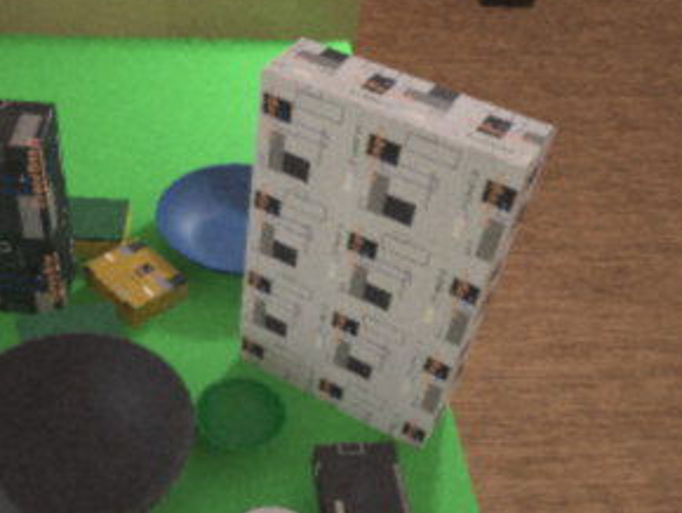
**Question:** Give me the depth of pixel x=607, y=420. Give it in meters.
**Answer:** 1.96

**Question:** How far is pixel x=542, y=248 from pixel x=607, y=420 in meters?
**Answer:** 0.60

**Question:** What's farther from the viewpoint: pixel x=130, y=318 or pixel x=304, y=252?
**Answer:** pixel x=130, y=318

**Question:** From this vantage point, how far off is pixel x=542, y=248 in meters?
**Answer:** 2.41

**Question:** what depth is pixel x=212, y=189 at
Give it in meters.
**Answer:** 0.94

